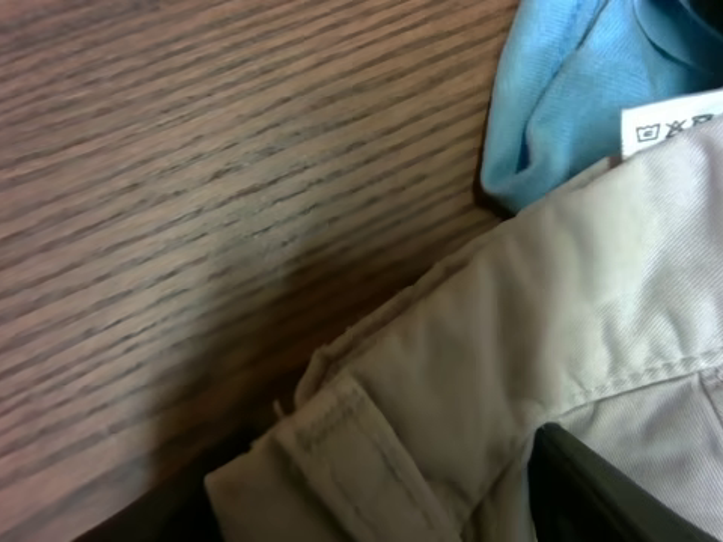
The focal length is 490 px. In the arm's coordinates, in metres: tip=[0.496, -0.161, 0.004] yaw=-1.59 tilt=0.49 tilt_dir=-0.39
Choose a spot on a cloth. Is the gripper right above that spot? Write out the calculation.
Cloth: at (652, 318)
Where the gripper would land: (395, 448)
Gap right in the picture ≈ 0.057 m
Gap up in the picture ≈ 0.025 m
Picture right, in the arm's axes = (cos(yaw), sin(yaw)) = (cos(-1.59), sin(-1.59)) = (-0.019, -1.000)
Picture up, in the arm's axes = (-sin(yaw), cos(yaw)) = (1.000, -0.019)
Move = gap right × picture right + gap up × picture up = 0.057 × (-0.019, -1.000) + 0.025 × (1.000, -0.019) = (0.024, -0.057) m
Target = tip + move = (0.496, -0.161) + (0.024, -0.057) = (0.520, -0.218) m
Length of the move = √(0.024² + (-0.057)²) = 0.062 m
Lined up (within 0.02 m)? 0.062 ≥ 0.02, so no
